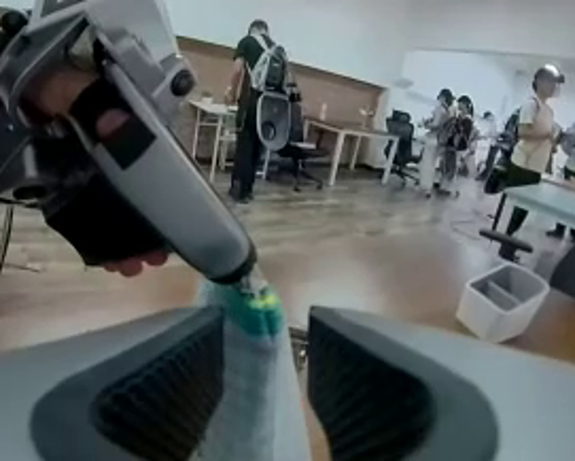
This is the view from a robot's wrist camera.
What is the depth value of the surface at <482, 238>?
Looks like 312 cm.
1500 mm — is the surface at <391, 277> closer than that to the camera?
Yes
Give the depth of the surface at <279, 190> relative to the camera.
That's 331 cm.
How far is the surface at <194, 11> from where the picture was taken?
Depth: 262 cm.
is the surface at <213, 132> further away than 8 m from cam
No
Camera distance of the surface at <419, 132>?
About 447 cm.
